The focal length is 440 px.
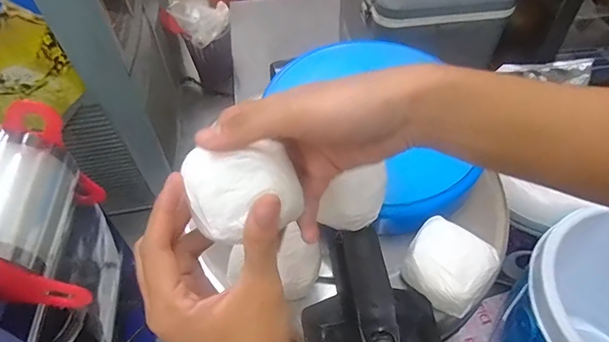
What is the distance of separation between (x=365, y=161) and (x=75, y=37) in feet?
1.591

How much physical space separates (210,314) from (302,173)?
0.390ft

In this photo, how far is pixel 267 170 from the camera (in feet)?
0.929

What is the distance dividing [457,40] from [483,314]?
0.471 m

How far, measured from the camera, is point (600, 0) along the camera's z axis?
878 mm

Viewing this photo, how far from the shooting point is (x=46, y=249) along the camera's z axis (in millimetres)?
405

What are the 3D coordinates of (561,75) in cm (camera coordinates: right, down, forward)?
(45.7, -17.0, 79.0)

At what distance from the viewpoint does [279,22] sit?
4.540ft

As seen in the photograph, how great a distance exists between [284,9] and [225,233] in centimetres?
120.8

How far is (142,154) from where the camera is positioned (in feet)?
2.604

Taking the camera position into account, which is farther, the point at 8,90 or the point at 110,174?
the point at 110,174

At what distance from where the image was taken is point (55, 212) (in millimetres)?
431

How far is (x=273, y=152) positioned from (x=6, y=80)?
52.3cm

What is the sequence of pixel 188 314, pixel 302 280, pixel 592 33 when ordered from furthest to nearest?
pixel 592 33 → pixel 302 280 → pixel 188 314

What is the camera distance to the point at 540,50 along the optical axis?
2.826 feet

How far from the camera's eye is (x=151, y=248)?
277 millimetres

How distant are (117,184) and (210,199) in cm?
55.7

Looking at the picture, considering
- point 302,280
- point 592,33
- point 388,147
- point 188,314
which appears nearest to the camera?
point 188,314

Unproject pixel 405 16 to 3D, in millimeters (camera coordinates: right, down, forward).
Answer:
(169, -258, 745)

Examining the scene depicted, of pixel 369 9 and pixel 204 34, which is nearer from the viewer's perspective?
pixel 369 9

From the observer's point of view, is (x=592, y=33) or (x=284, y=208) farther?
(x=592, y=33)

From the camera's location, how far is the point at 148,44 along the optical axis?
32.99 inches

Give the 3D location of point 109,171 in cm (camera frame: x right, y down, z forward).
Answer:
(-33.4, 0.1, 76.5)
